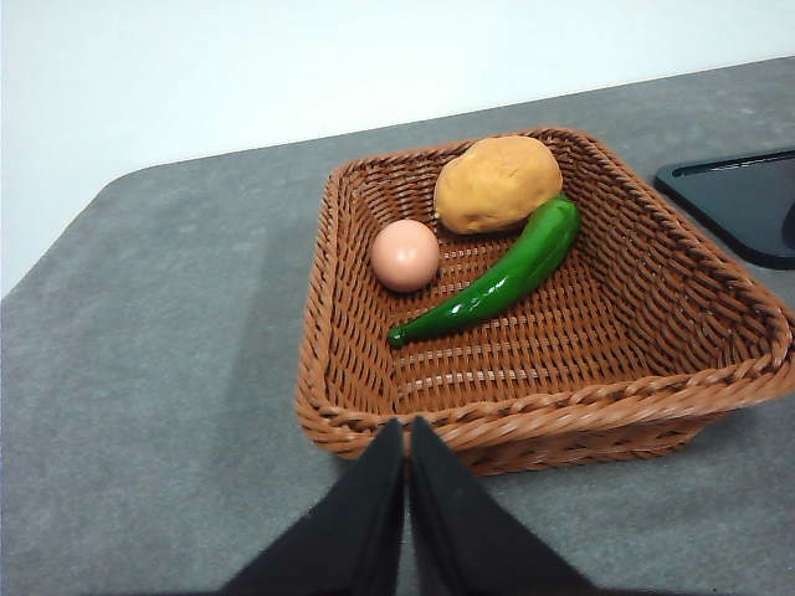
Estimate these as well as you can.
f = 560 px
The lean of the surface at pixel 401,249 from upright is 60 deg.
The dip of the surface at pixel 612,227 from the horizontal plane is 67 deg.
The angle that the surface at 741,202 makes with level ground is 2 deg.
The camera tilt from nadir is 57 deg.
